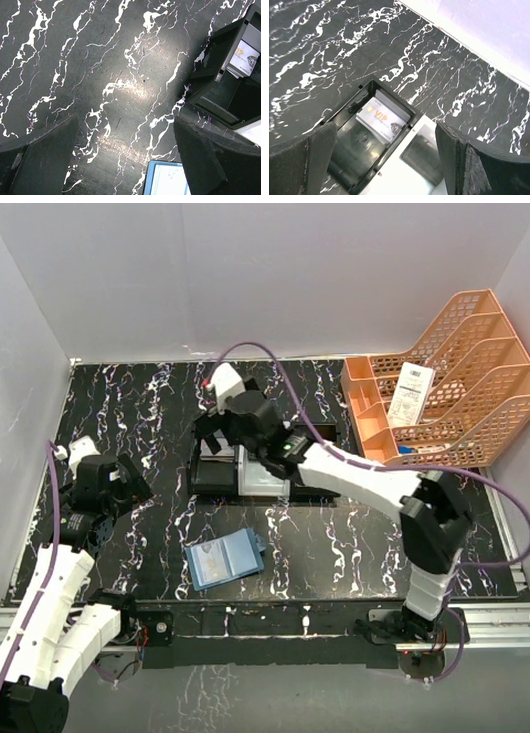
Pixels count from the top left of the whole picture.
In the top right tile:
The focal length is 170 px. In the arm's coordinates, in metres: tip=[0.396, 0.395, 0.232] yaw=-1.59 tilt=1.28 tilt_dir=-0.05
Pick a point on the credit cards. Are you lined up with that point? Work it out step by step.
Credit cards: pixel (379, 119)
Going straight down, the gripper lands at: (375, 154)
Error right in the image ≈ 0.005 m
Error up in the image ≈ 0.067 m
Image right, in the arm's axes = (cos(yaw), sin(yaw)) = (cos(-1.59), sin(-1.59)) = (-0.019, -1.000)
Image up, in the arm's axes = (-sin(yaw), cos(yaw)) = (1.000, -0.019)
Move = error right · image right + error up · image up = 0.005 · (-0.019, -1.000) + 0.067 · (1.000, -0.019) = (0.067, -0.006) m
Target = tip + move = (0.396, 0.395) + (0.067, -0.006) = (0.463, 0.389) m
Length of the move = √(0.067² + (-0.006)²) = 0.067 m
Lined up (within 0.02 m)? 0.067 ≥ 0.02, so no
